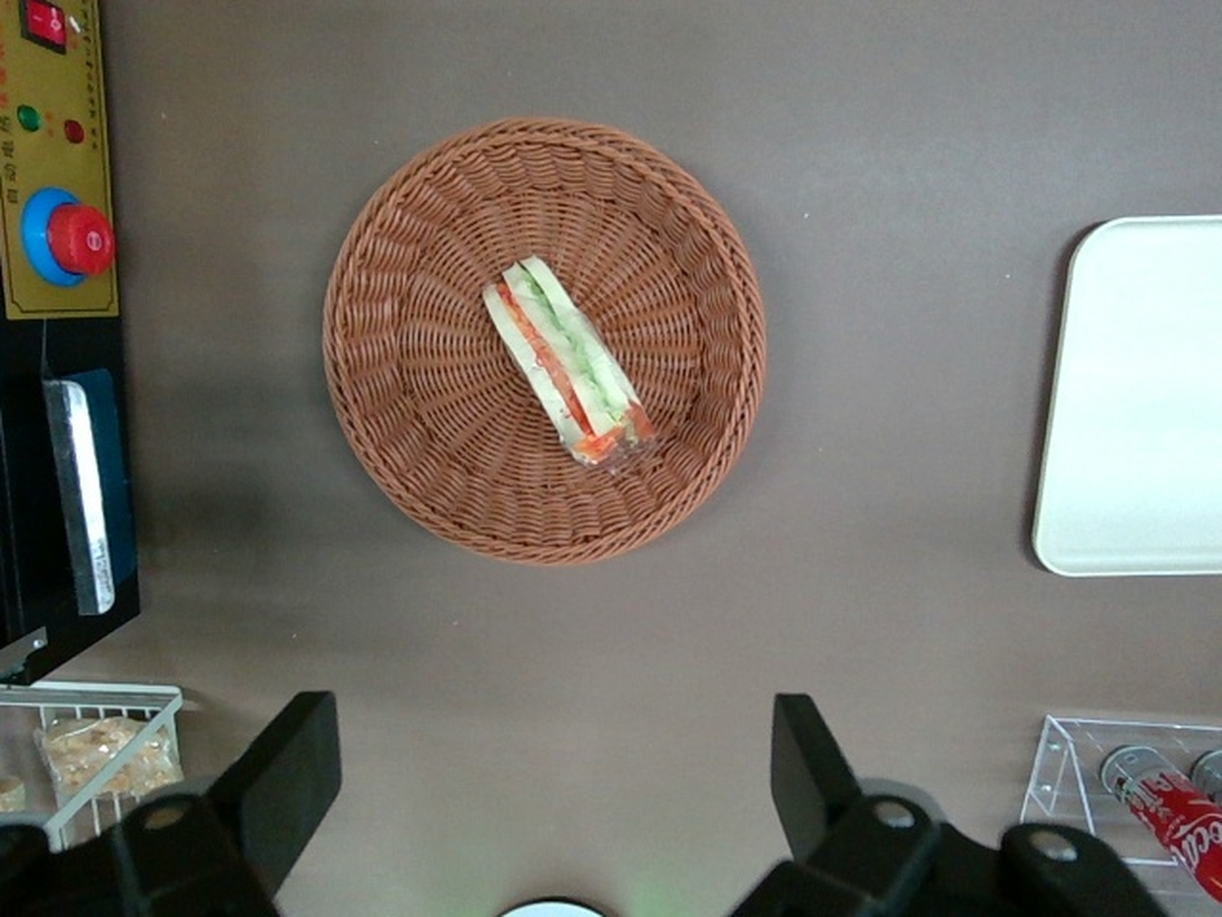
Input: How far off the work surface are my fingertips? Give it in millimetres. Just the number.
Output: 403
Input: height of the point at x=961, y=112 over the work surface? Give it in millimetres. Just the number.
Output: 0
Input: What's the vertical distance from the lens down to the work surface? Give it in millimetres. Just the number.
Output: 546
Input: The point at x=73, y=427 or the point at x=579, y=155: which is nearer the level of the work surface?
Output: point at x=579, y=155
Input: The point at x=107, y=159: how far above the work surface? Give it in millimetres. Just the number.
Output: 18
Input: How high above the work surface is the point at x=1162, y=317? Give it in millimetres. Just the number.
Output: 0
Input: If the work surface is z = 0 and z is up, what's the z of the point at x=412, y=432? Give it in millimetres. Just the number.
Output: 20
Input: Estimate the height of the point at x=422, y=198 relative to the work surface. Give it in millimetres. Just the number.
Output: 40
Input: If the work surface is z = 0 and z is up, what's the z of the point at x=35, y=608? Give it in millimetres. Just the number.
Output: 134
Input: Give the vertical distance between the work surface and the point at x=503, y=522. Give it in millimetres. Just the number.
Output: 37
